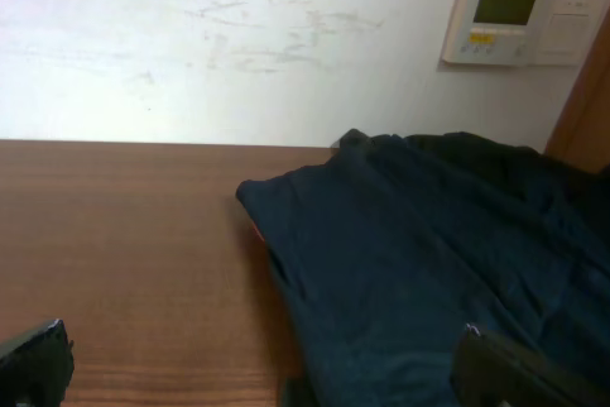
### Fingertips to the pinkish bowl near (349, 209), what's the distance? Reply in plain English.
I can't tell, because I don't see any pinkish bowl.

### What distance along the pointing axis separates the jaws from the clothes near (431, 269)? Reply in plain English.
In the pointing direction, the distance still to close between the jaws and the clothes near (431, 269) is 213 mm.

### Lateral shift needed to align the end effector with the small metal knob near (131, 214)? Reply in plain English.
I can't tell, because I don't see any small metal knob.

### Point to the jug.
This image doesn't seem to have a jug in it.

